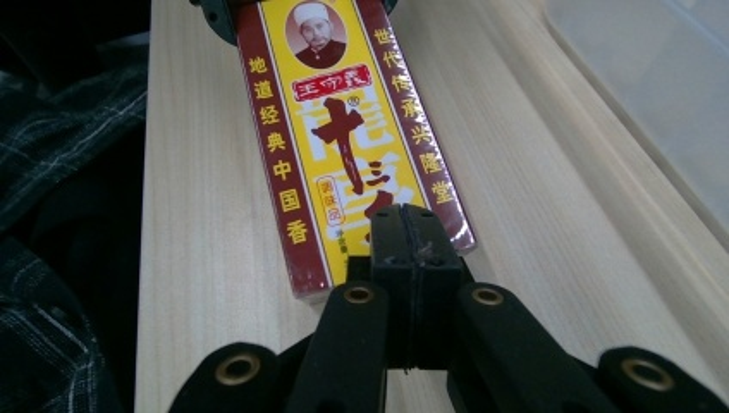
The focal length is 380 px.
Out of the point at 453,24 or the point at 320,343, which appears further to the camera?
the point at 453,24

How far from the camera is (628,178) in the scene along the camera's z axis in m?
0.150

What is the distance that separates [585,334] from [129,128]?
0.249m

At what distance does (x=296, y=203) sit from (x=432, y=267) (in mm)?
60

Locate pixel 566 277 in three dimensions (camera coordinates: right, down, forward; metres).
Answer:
(0.072, 0.026, 0.133)

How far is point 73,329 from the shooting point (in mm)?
156

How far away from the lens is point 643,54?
0.467 feet

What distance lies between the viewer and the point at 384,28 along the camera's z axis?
136 mm

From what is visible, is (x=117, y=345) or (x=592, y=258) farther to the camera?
(x=117, y=345)

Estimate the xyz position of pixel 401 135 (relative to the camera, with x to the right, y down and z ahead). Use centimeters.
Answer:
(1.2, -2.4, 12.4)

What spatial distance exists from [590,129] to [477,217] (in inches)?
2.70

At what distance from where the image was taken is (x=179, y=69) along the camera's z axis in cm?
20.8

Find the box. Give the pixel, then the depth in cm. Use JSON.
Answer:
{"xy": [344, 136], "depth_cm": 12.4}

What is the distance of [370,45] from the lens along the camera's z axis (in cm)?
13.4

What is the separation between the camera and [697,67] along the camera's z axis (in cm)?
12.3

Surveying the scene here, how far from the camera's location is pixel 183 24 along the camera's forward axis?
0.229 meters

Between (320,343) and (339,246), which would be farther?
(339,246)

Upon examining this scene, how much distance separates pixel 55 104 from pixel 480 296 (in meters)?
0.304
